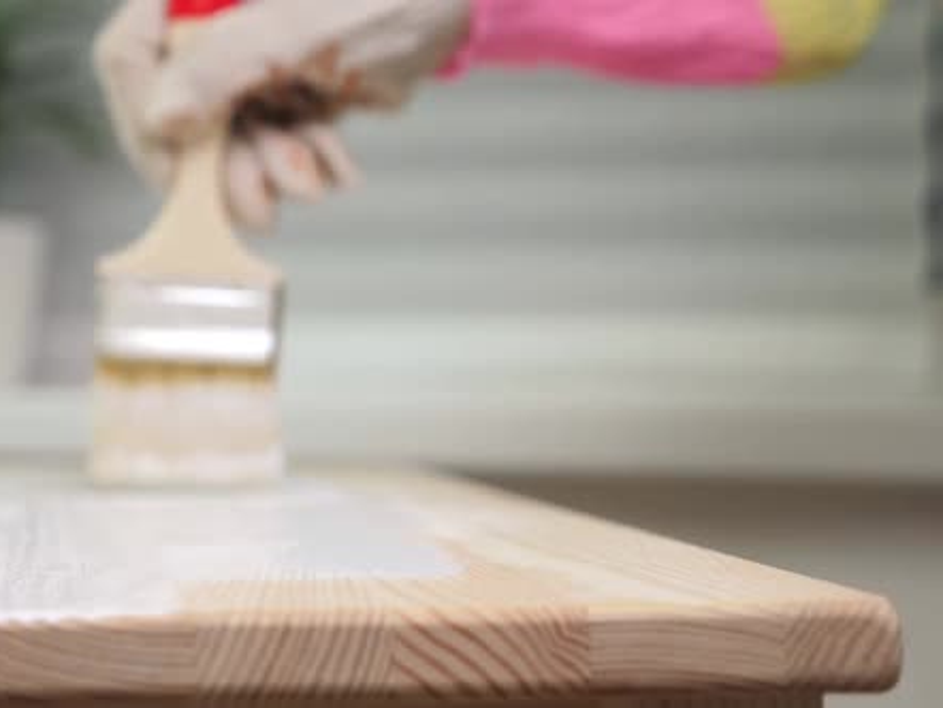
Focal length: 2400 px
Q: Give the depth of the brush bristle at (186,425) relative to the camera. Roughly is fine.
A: 105 centimetres
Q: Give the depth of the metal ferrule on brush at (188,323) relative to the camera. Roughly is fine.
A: 105 centimetres
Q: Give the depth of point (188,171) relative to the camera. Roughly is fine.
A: 107 centimetres
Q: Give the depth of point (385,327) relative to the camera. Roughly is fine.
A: 148 centimetres
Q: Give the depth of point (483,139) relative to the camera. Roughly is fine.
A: 148 centimetres
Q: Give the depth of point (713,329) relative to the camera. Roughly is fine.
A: 146 centimetres
